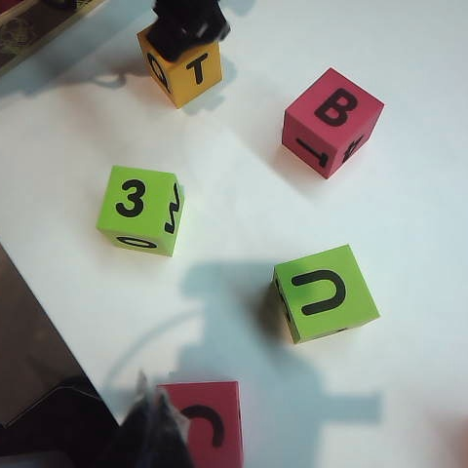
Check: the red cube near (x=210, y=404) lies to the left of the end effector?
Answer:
nope
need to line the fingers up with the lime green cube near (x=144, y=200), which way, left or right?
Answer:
left
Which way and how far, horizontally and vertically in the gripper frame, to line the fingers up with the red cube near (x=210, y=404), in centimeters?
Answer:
1.6 centimeters right; 15.3 centimeters down
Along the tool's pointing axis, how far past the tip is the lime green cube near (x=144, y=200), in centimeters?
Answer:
22.6 centimeters
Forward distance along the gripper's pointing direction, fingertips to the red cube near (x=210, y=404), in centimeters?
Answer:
11.7 centimeters
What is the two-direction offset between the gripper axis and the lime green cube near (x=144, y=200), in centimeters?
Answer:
3.2 centimeters left; 6.8 centimeters down
